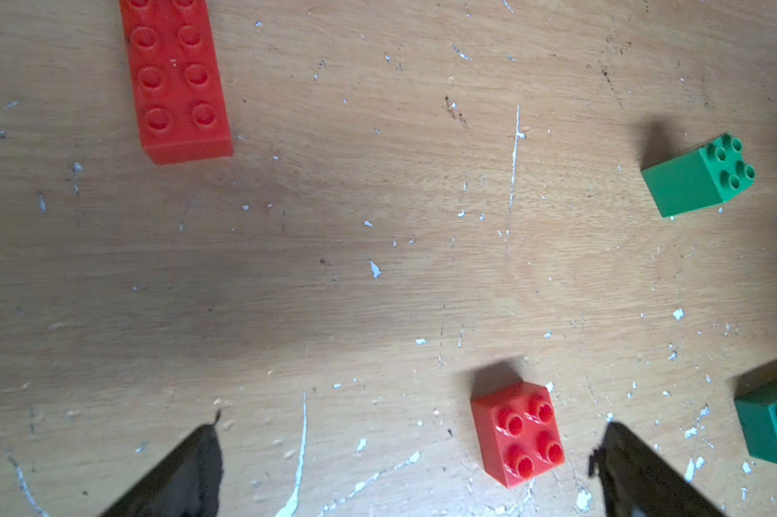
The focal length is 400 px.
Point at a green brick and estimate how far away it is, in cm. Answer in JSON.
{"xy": [701, 179], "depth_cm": 23.2}
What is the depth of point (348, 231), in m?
0.192
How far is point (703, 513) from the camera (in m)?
0.070
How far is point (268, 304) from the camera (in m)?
0.175
